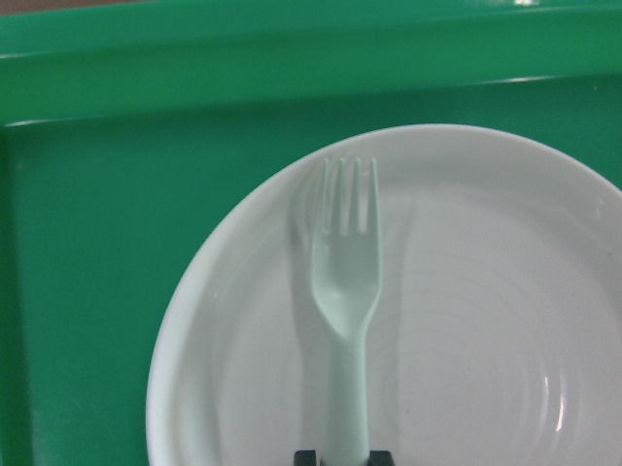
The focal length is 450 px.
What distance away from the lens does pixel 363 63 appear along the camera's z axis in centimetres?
16.6

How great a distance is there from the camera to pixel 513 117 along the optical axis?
183 mm

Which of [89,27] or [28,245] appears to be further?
[28,245]

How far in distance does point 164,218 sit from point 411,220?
0.098 m

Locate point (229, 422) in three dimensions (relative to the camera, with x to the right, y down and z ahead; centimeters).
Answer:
(-3.1, 7.2, 17.2)

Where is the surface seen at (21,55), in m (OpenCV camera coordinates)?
(-0.098, -0.061, 0.151)

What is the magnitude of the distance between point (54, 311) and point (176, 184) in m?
0.069

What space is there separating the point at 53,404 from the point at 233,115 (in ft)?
0.445

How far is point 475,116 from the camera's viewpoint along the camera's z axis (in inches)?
7.20

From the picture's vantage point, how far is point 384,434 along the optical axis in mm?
171

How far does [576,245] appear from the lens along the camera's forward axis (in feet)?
0.572

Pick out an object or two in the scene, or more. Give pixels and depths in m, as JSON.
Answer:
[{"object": "fork", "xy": [345, 282], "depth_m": 0.173}]

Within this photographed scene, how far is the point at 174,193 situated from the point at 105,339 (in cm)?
6.4

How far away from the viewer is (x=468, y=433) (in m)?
0.172

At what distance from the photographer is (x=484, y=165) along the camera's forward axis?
16.8 cm

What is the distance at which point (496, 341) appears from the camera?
0.174 m

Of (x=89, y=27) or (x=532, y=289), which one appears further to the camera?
(x=532, y=289)
